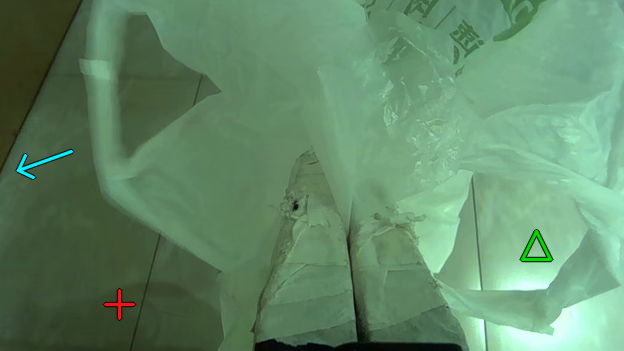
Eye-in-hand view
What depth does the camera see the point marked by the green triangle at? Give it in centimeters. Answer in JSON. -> {"estimate_cm": 71.8}
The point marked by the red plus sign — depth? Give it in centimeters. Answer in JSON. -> {"estimate_cm": 69.9}
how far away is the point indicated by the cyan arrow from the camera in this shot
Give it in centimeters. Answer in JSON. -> {"estimate_cm": 83.6}
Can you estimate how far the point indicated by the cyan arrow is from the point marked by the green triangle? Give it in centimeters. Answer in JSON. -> {"estimate_cm": 107.8}
